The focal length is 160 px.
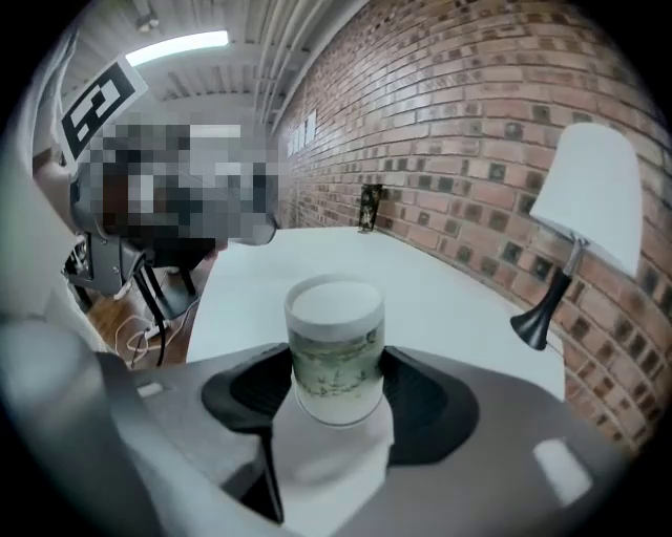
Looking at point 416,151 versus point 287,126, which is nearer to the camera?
point 416,151

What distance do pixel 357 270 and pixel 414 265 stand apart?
0.561ft

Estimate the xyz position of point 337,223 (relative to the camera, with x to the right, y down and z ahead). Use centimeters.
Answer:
(0.3, -28.6, 104.0)

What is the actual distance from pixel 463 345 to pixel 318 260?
1.110 feet

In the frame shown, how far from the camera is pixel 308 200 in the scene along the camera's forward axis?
149.5 cm

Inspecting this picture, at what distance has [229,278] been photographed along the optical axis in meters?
0.284

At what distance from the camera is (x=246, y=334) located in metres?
0.183

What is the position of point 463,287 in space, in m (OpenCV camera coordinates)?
(0.312, 0.053, 0.329)

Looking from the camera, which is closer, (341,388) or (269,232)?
(341,388)

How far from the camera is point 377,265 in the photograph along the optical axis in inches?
15.39

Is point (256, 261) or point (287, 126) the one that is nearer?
point (256, 261)

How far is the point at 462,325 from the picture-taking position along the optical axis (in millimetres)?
223

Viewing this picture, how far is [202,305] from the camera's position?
0.209 metres

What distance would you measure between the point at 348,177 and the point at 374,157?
0.238 metres

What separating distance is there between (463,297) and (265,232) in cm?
39.5

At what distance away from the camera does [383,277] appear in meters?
0.346

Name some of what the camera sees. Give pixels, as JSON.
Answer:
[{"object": "cup", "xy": [336, 347]}]

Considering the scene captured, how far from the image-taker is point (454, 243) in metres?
0.416
